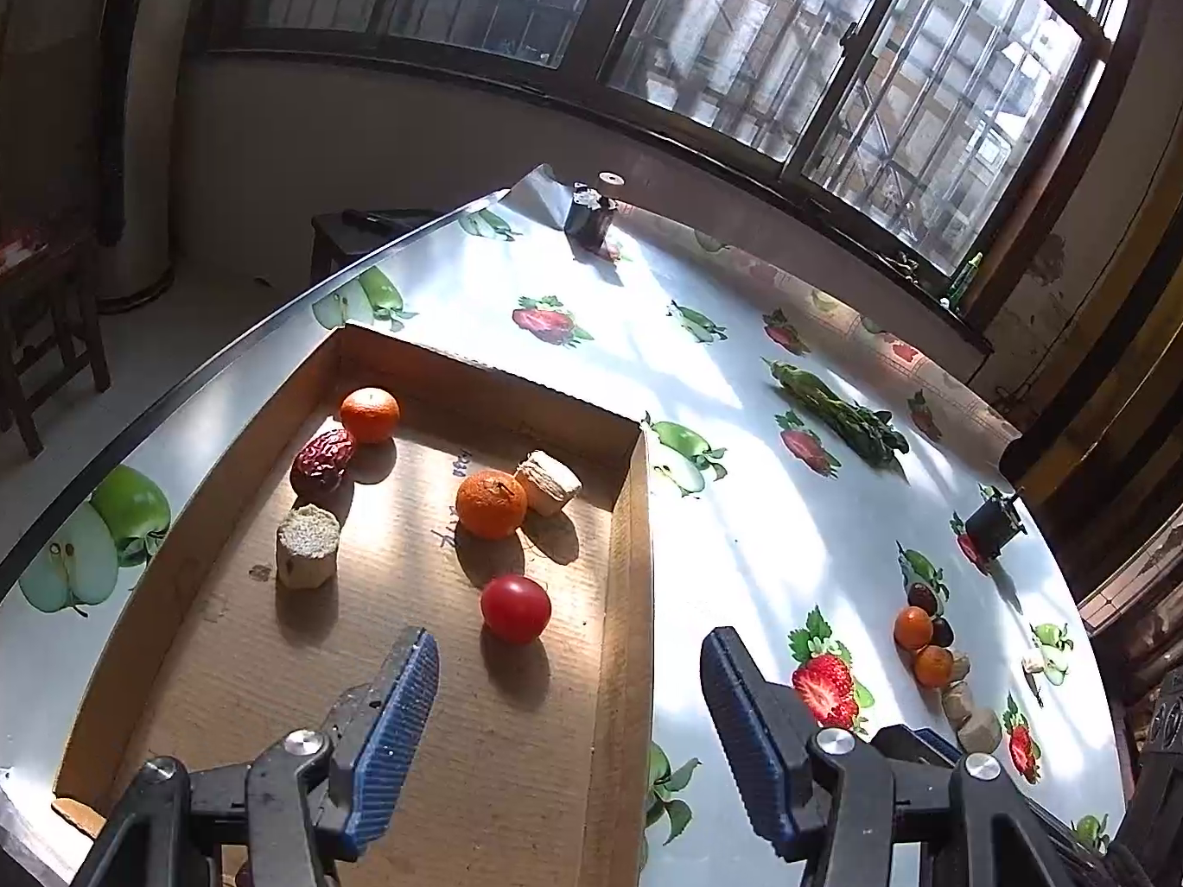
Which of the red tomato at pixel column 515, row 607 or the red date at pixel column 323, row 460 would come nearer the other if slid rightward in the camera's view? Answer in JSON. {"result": "the red date"}
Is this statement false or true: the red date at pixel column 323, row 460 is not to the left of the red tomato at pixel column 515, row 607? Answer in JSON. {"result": "false"}
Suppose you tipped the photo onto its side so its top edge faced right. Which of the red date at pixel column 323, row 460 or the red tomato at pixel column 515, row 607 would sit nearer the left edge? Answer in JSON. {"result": "the red tomato"}
